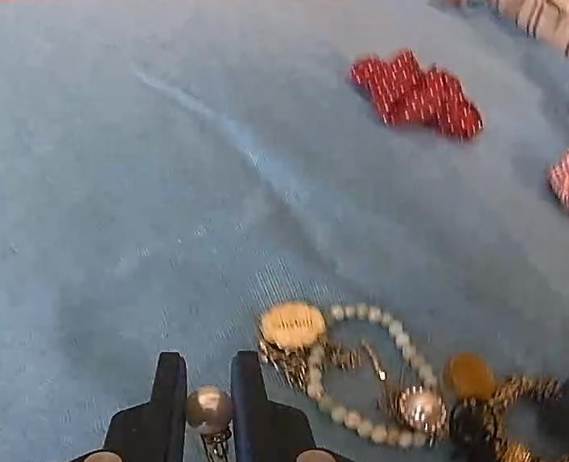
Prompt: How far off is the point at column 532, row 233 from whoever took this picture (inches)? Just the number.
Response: 11.5

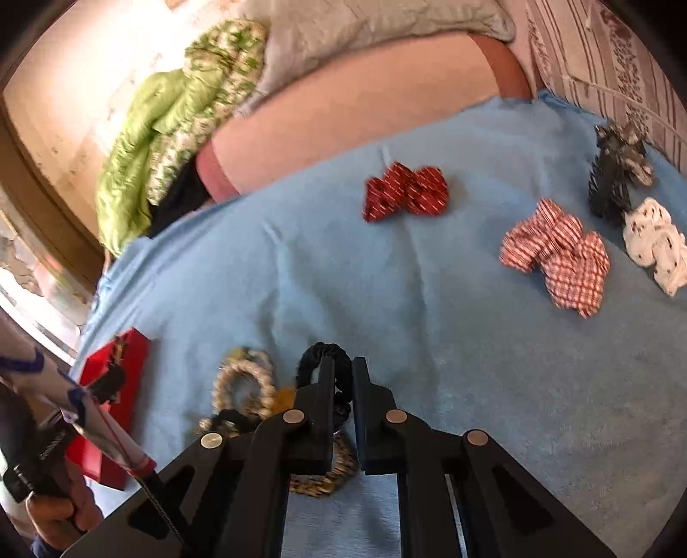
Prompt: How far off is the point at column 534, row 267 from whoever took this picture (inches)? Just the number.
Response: 5.7

